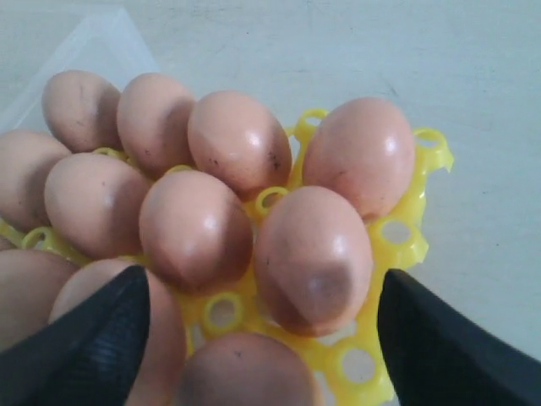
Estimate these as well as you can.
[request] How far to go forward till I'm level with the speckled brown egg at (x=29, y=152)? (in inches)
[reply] To be level with the speckled brown egg at (x=29, y=152), the gripper must still advance 3.5 inches.
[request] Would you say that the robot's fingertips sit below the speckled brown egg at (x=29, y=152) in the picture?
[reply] Yes.
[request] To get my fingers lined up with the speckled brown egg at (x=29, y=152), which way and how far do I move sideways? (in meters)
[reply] Compared with the fingertips, the speckled brown egg at (x=29, y=152) sits off to the side by 0.106 meters to the left.
